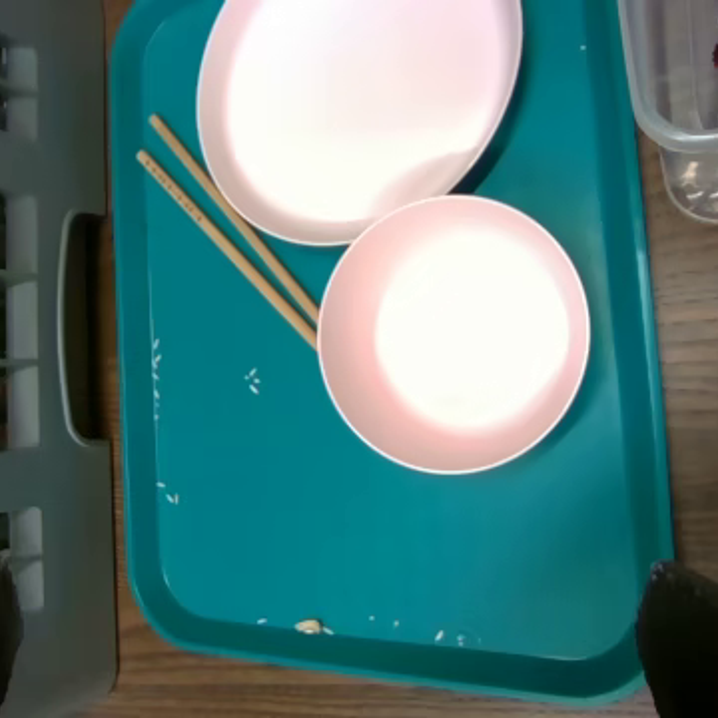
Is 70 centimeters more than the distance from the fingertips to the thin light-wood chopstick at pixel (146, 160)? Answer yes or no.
yes
